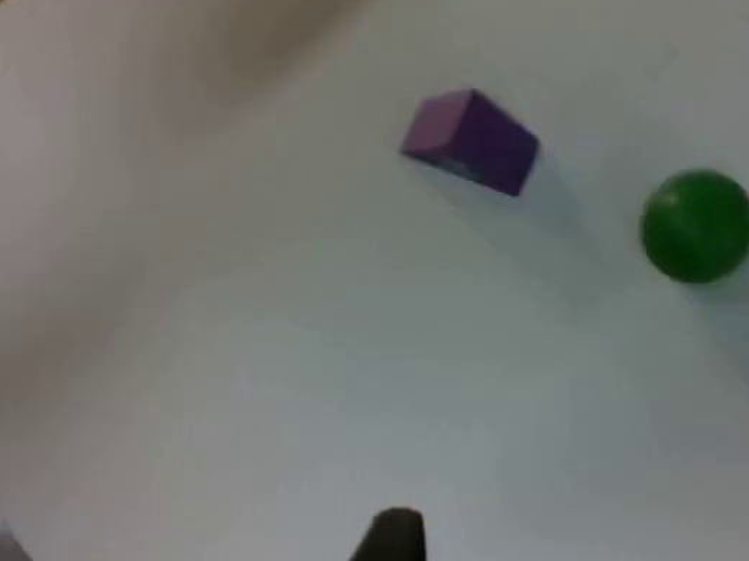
1. Would the block located at 463,135 make it through a 2 cm-wide passage?
no
2. the green ball located at 700,214 how wide
(Unit: cm) Tell me briefly.
4.4 cm
3. What's the depth to the block located at 463,135? (Unit: cm) Tell me briefly.
It's roughly 36.1 cm from the lens.
4. Guess the length of the block located at 463,135. (Unit: cm) Tell me briefly.
I'd guess 5.7 cm.
